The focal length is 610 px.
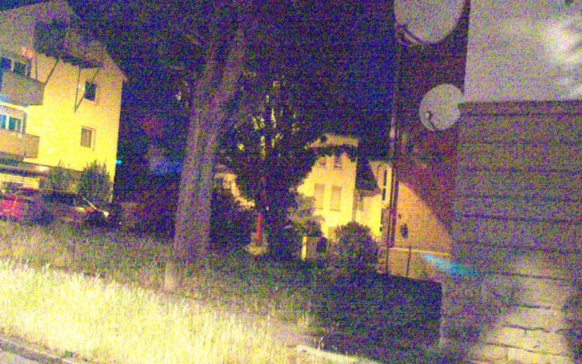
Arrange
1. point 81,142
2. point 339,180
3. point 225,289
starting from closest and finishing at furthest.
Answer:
1. point 225,289
2. point 81,142
3. point 339,180

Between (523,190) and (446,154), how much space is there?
13.8 metres

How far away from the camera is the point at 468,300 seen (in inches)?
288

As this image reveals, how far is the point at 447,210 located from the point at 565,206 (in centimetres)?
1362

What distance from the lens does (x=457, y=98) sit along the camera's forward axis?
330 inches

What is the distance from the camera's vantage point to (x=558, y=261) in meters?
7.01

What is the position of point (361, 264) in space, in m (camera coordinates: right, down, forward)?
(1.62, 1.85, 14.36)

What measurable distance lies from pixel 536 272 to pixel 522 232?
45 cm

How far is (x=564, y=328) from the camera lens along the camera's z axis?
6.84 m

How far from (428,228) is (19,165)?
70.9 feet

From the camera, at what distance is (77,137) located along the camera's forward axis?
114 feet

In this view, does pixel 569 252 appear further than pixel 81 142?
No

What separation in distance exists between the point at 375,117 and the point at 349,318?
42695mm

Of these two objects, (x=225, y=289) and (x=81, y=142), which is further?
(x=81, y=142)

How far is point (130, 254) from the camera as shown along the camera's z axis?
40.4ft

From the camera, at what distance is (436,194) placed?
21.0 m

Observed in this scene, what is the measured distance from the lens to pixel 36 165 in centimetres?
3230

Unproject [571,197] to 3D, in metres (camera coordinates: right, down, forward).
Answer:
(3.05, 0.18, 7.02)

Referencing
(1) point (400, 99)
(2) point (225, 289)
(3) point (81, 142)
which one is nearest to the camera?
(2) point (225, 289)

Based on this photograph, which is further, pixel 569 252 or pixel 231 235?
pixel 231 235

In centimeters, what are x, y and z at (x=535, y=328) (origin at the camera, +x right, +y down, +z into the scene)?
(268, 156, 698)

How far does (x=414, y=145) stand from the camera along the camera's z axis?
73.1 feet

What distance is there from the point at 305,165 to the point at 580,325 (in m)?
15.6
